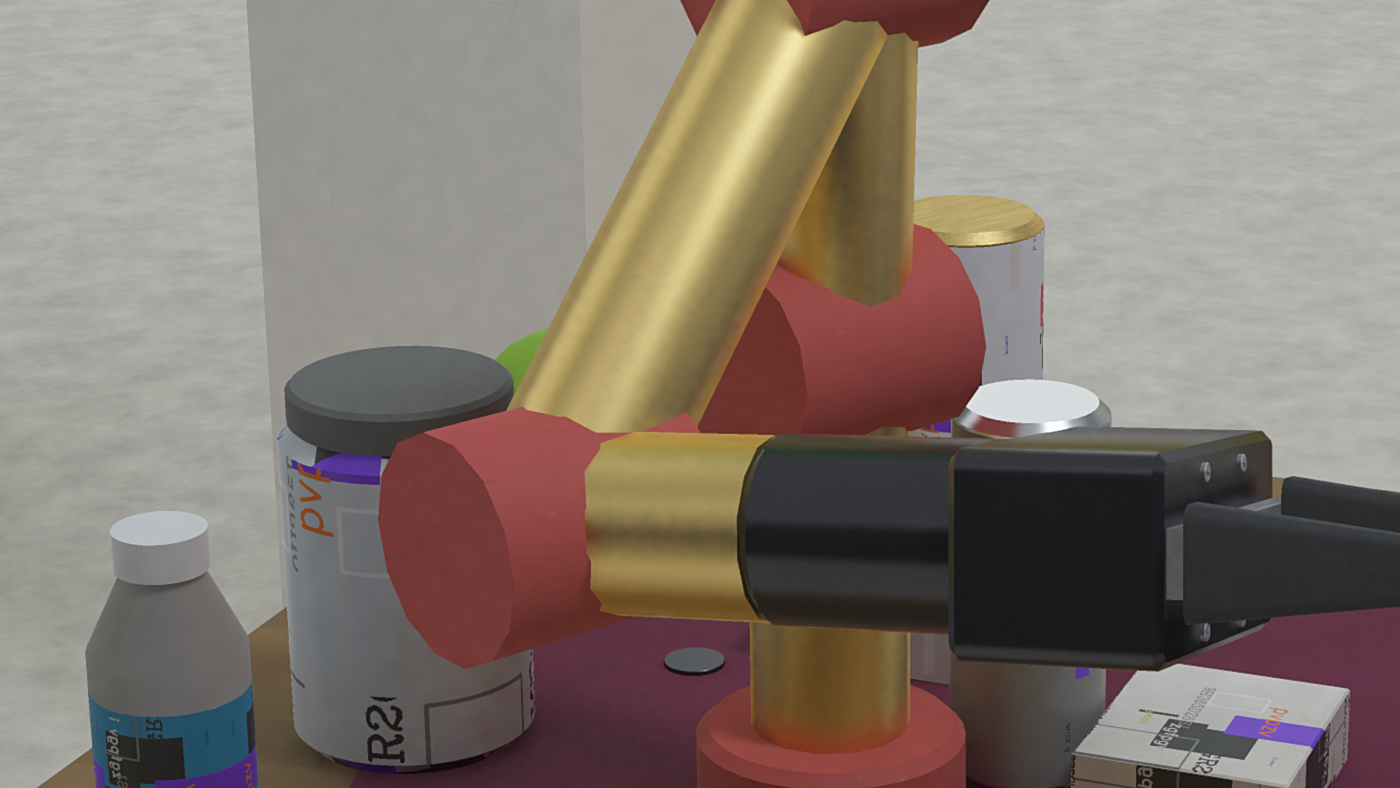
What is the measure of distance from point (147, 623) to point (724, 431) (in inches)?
7.50

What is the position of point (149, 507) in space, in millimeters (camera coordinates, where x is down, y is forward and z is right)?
(113, 3476, -550)

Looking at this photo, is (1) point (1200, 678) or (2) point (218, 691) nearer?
(2) point (218, 691)

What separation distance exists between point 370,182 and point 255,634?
1138mm

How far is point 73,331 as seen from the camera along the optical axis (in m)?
4.036

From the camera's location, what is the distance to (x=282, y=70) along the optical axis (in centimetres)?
244.0

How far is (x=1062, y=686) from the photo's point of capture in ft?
3.816

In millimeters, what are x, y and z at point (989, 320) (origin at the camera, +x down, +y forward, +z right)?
(-30, 1406, 117)

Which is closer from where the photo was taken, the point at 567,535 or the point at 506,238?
the point at 567,535

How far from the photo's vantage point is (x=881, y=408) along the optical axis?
1091mm

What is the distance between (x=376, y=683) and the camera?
46.78 inches

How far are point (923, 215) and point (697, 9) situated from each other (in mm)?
368

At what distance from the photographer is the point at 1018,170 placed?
4644mm

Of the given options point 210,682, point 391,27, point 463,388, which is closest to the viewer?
point 210,682

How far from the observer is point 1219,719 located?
116.9 cm

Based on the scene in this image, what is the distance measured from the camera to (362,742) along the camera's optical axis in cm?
119.7

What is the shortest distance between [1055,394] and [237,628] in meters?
0.284
